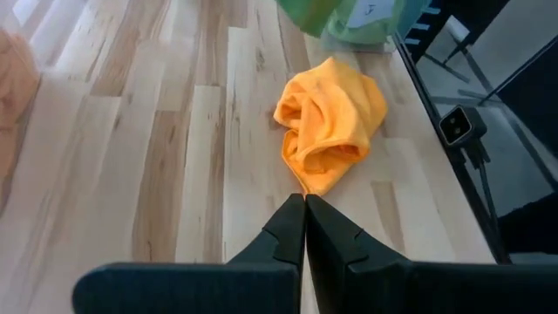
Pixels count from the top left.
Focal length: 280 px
**How far is the spot at pixel 285,133 from the spot at pixel 404,205? (in cm) Round it.**
About 17 centimetres.

**What depth does the camera see the spot at pixel 382,179 at? (in cm) Round it.**
About 37 centimetres.

**Say whether the spot at pixel 41,242 is located less than 20 centimetres from the camera that shot this.**
No.

**In terms of distance from the camera, does the spot at pixel 285,133 exceed the spot at pixel 84,262?**
Yes.

**Judge whether the spot at pixel 239,218 lies more than 80 centimetres away from the camera.**
No.

**The spot at pixel 404,205 — depth? (in cm) Round it.**
About 35 centimetres.

